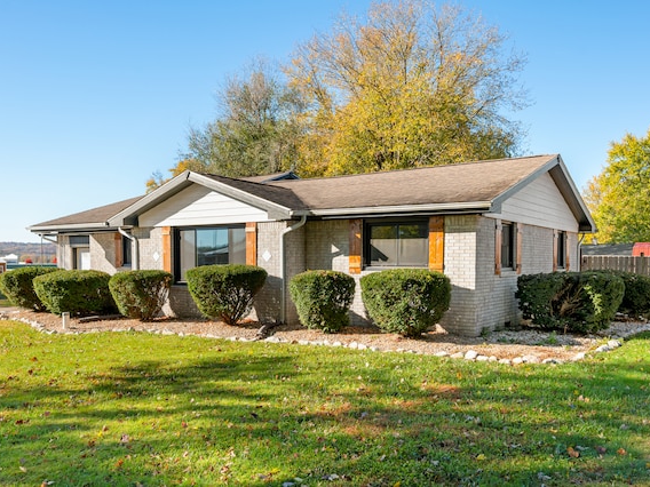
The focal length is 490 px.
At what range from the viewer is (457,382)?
20.7 feet

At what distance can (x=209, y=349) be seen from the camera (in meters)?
8.86

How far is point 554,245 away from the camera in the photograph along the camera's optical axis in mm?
13977

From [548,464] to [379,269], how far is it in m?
6.96

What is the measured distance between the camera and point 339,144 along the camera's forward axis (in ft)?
79.4

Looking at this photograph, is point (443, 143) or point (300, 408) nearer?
point (300, 408)

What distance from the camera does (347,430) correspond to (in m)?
4.76

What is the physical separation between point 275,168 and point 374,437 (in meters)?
25.8

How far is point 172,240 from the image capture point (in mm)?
13103

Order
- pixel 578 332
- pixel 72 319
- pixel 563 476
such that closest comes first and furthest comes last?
pixel 563 476 → pixel 578 332 → pixel 72 319

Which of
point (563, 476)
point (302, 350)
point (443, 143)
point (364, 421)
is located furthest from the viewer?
point (443, 143)

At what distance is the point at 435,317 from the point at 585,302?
3.50 m

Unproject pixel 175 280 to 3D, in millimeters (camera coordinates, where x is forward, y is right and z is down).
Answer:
(13111, -3973, 989)

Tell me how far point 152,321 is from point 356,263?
214 inches

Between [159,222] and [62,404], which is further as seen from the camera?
[159,222]

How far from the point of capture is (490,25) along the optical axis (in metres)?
24.6

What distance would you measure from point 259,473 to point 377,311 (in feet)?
19.4

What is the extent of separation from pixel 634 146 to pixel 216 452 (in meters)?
37.3

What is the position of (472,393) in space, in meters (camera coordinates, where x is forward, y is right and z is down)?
(5.84, 1.75, 1.79)

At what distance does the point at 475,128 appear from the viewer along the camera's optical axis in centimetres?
2503

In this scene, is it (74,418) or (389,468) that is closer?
(389,468)

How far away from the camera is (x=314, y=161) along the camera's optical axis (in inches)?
1046

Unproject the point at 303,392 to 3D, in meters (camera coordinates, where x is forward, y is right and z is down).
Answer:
(6.00, -0.26, 1.82)
